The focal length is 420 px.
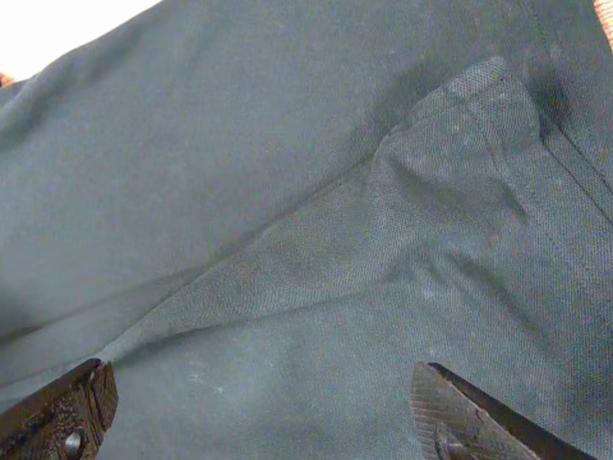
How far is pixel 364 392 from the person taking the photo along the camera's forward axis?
7.61 inches

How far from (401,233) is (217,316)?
10.4 centimetres

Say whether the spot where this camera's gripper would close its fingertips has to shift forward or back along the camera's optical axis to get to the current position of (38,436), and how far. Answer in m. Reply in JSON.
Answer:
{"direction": "back", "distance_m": 0.032}

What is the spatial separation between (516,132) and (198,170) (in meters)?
0.158

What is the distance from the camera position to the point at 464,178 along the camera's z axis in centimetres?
19.0

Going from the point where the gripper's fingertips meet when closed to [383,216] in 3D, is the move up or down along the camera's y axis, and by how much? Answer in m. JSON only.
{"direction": "up", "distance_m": 0.041}

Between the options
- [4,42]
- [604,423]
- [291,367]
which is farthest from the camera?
[4,42]

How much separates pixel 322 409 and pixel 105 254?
0.159 m

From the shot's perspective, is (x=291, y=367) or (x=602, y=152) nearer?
(x=602, y=152)

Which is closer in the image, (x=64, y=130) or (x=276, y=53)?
(x=276, y=53)

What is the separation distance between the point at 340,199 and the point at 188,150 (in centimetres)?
9.7

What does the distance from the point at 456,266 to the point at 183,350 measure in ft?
0.483

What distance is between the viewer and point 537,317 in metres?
0.178

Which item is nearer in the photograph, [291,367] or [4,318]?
[291,367]

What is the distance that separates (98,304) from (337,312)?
0.493 ft

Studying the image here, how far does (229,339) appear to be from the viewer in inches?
8.53

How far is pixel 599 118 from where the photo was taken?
17.9 cm

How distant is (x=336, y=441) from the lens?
0.195 metres

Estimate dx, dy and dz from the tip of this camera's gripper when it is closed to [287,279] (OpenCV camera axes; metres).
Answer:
(0.000, -0.010, 0.116)

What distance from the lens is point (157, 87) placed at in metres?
0.250

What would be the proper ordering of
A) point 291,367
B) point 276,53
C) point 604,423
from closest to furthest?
1. point 604,423
2. point 291,367
3. point 276,53

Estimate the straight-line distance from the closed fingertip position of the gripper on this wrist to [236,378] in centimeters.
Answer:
12.9

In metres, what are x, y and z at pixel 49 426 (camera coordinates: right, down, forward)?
(-0.043, 0.033, 0.065)

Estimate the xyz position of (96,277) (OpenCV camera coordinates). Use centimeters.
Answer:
(-13.2, 3.0, 24.9)

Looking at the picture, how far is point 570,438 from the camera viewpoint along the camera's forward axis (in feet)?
0.557

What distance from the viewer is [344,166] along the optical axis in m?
0.209

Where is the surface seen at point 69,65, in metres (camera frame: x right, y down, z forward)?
(-0.168, -0.117, 0.276)
